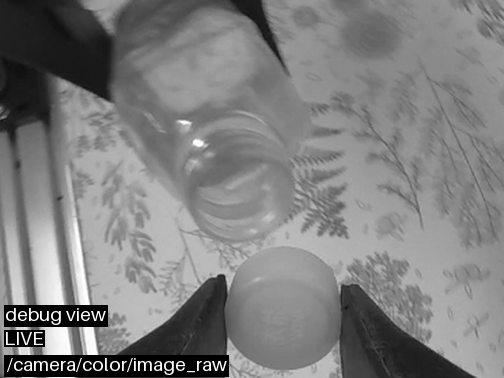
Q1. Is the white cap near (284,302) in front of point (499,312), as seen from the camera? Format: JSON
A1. {"result": true}

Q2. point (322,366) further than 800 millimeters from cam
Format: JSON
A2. {"result": false}

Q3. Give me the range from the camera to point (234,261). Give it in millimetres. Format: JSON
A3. {"result_mm": 378}

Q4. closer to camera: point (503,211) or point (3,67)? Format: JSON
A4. {"result": "point (503,211)"}

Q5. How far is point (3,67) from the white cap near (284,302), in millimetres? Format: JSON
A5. {"result_mm": 406}

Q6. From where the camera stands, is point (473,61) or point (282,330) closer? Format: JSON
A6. {"result": "point (282,330)"}

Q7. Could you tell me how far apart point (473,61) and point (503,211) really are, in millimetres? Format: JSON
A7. {"result_mm": 119}

